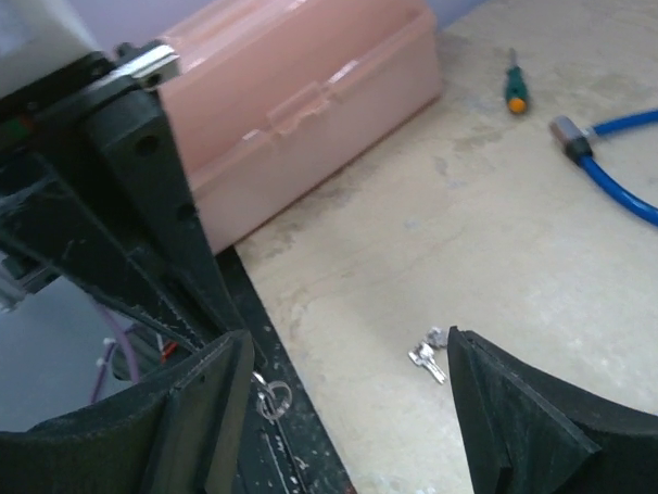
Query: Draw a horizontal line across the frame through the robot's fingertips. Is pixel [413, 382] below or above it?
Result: below
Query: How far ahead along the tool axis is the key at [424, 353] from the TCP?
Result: 123 millimetres
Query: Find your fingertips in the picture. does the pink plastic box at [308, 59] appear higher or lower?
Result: higher
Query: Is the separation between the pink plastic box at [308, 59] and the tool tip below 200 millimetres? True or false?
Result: false
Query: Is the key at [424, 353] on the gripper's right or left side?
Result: right
